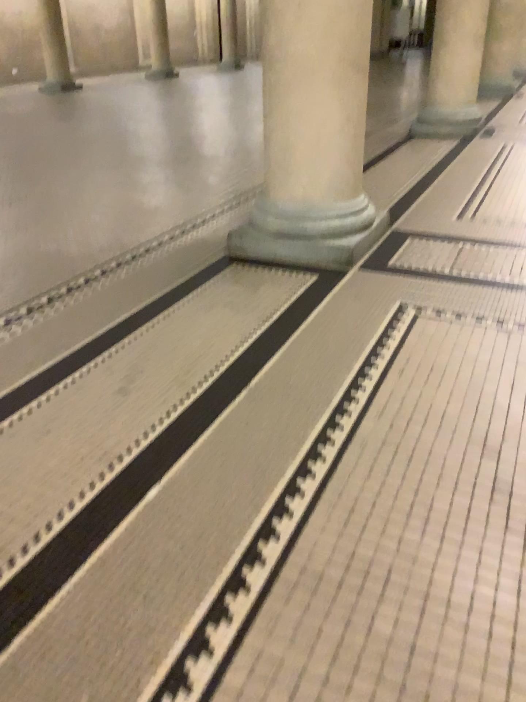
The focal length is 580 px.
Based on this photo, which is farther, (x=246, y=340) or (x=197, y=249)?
(x=197, y=249)

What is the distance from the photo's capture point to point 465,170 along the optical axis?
4820 millimetres

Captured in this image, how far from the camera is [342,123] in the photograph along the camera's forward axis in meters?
2.85

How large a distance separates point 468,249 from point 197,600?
2.56 metres

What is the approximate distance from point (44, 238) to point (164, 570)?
2.75 metres

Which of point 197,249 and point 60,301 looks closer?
point 60,301

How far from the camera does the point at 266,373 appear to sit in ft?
6.83

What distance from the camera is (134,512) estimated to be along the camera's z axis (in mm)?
1481

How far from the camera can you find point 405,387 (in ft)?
6.48

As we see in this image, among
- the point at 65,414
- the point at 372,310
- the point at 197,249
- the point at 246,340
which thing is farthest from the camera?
the point at 197,249

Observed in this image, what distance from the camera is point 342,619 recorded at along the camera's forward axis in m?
1.19

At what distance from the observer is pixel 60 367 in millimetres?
2131

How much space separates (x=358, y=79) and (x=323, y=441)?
192 centimetres

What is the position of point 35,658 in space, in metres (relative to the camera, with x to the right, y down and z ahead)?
(-0.44, 0.61, 1.12)

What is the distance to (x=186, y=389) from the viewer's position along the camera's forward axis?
1987 mm

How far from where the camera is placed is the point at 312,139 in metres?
2.85

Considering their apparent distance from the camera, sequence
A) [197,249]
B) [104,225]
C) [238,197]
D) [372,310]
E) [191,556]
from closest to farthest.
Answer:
[191,556] → [372,310] → [197,249] → [104,225] → [238,197]

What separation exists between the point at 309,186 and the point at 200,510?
6.48ft

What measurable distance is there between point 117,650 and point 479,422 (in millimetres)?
1204

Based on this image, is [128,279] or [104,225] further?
[104,225]

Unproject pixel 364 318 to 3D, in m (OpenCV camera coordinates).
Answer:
(0.43, -0.11, 2.45)

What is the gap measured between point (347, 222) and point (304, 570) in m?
2.10

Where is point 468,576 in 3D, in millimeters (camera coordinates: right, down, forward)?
(453, 509, 1277)
